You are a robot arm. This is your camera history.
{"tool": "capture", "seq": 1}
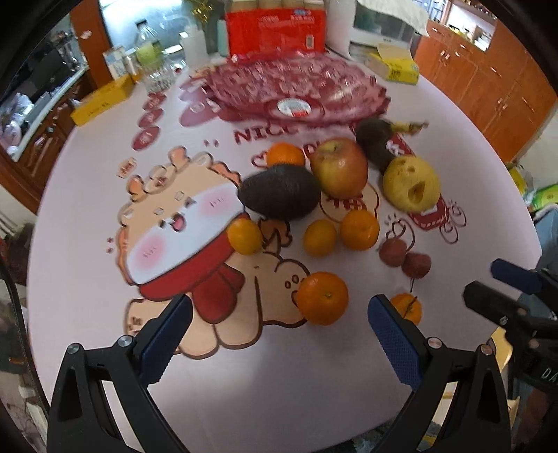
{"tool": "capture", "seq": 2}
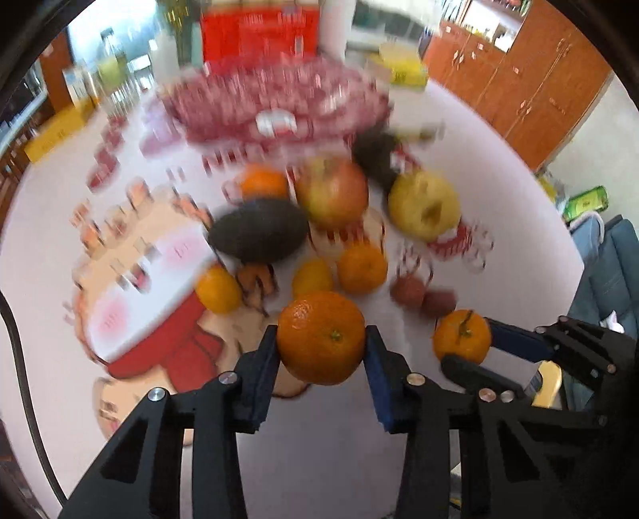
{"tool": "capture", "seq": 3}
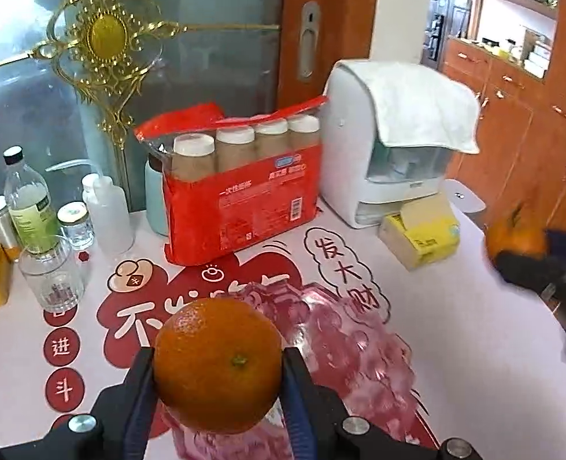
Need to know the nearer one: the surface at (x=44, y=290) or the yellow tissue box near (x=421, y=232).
surface at (x=44, y=290)
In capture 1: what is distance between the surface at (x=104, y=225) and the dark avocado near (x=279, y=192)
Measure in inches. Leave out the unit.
9.5
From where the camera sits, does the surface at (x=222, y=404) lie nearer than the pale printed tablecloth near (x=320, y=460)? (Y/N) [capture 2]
Y
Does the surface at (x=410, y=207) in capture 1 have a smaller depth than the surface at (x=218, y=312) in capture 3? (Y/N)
N
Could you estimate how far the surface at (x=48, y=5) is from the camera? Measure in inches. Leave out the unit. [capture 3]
14.6
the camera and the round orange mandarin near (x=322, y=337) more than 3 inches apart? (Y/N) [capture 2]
Y
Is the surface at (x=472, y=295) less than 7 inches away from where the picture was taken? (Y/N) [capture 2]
N
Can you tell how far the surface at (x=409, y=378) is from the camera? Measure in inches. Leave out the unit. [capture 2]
3.1
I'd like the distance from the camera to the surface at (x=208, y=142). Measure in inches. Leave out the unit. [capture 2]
10.2
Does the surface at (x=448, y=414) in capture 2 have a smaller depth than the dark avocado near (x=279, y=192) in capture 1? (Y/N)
Y
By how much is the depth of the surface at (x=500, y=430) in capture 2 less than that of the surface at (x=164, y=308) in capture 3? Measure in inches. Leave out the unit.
16.6
